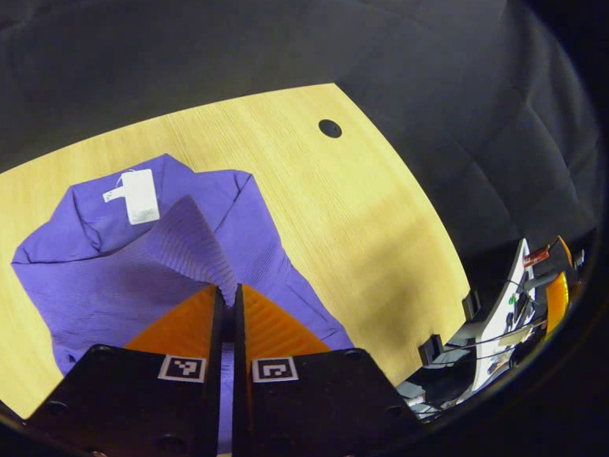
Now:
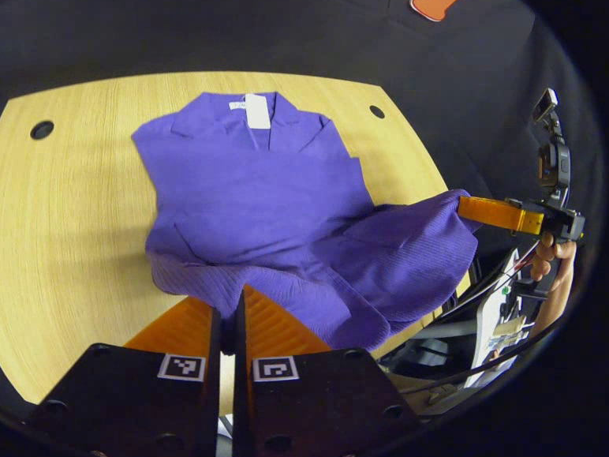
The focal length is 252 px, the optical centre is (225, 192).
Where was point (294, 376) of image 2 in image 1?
on the gripper
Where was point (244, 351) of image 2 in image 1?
on the gripper
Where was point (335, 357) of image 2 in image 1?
on the gripper
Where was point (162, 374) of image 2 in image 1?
on the gripper
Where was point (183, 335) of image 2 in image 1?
on the gripper
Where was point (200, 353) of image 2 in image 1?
on the gripper
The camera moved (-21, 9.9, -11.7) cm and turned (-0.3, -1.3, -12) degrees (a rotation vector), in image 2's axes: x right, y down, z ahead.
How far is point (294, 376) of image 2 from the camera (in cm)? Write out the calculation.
Match in image 1: it moves with the camera, so can't triangulate
Depth: about 5.8 cm
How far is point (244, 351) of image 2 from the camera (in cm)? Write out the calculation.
Match in image 1: it moves with the camera, so can't triangulate
Depth: about 8.2 cm
